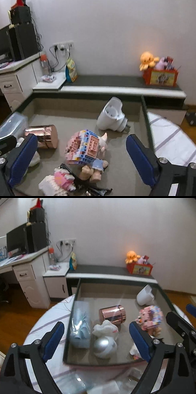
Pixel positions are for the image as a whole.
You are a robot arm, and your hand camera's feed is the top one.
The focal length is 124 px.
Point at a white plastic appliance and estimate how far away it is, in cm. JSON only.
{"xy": [112, 115], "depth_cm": 22.0}
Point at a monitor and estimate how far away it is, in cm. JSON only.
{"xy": [3, 45], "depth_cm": 118.5}
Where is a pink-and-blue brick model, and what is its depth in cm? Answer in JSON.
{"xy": [83, 147], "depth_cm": 14.4}
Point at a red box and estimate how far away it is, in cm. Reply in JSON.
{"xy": [160, 76], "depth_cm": 90.6}
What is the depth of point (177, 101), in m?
0.823
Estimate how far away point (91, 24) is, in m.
1.004
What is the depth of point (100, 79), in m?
1.171
